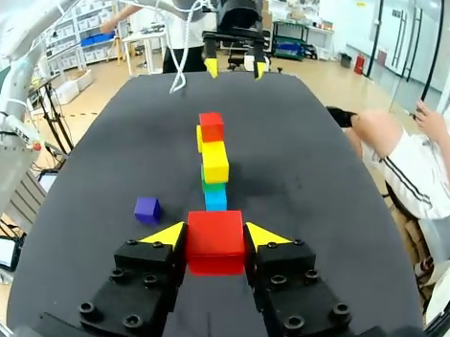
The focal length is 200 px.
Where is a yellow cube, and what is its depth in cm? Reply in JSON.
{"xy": [214, 161], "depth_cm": 25.4}
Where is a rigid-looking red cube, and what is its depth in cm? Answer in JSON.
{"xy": [214, 233], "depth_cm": 9.9}
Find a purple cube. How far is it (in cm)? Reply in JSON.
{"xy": [146, 206], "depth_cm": 26.6}
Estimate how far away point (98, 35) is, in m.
3.34
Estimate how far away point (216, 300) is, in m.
0.20
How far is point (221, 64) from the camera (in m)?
3.13
